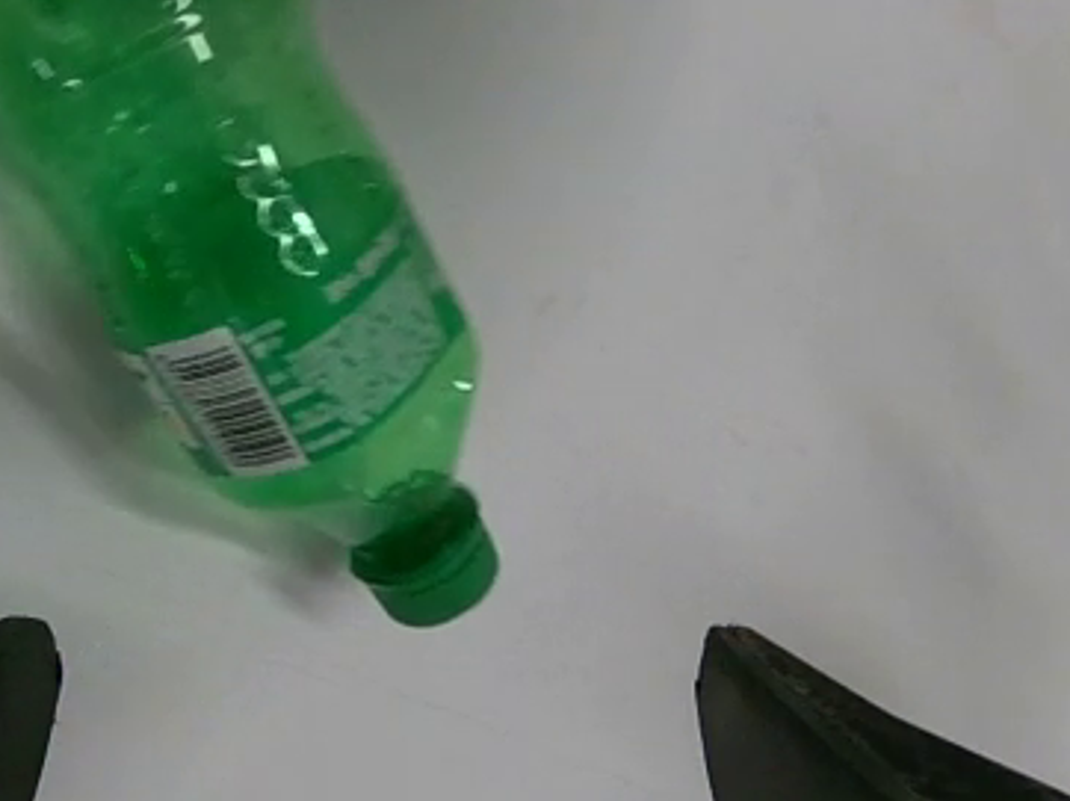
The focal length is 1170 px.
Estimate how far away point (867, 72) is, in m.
0.361
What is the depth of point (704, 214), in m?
0.333
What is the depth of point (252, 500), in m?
0.221
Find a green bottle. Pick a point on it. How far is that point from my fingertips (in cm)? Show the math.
Where the fingertips would meet: at (370, 647), depth ≈ 14.9 cm
Green bottle: at (122, 33), depth ≈ 17.1 cm
Ahead = object depth - fingertip depth = 17.1 - 14.9 = 2.2 cm
Right of the fingertips ≈ -3.7 cm
Down from the fingertips ≈ -8.8 cm
Total distance = √(ahead² + right² + down²) = √(2.2² + (-3.7)² + (-8.8)²) = 9.8 cm
